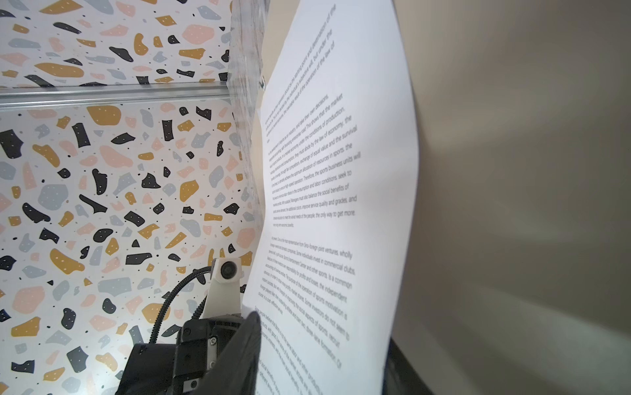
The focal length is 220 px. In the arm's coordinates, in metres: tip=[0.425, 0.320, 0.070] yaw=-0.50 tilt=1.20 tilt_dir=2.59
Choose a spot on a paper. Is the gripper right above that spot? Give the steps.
Paper: at (334, 191)
Going straight down, the gripper lands at: (394, 289)
Offset right in the picture ~ -0.044 m
Offset up in the picture ~ 0.034 m
Picture right, in the arm's axes = (cos(yaw), sin(yaw)) = (cos(-0.50), sin(-0.50)) = (0.878, -0.479)
Picture up, in the arm's axes = (-sin(yaw), cos(yaw)) = (0.479, 0.878)
Move = offset right * picture right + offset up * picture up = -0.044 * (0.878, -0.479) + 0.034 * (0.479, 0.878) = (-0.022, 0.051) m
New position = tip + move = (0.425, 0.320) + (-0.022, 0.051) = (0.403, 0.371) m
Distance to move = sqrt((-0.022)**2 + 0.051**2) = 0.056 m
Lined up (within 0.02 m)? 0.056 >= 0.02, so no
